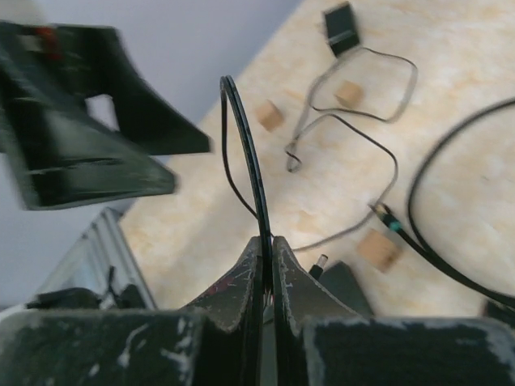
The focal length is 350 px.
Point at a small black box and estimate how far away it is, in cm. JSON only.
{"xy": [340, 19], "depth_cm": 51.7}
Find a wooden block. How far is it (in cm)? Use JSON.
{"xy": [378, 250], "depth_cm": 34.8}
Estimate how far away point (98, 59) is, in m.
0.264
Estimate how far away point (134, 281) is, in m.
0.564
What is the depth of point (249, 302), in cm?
8.0
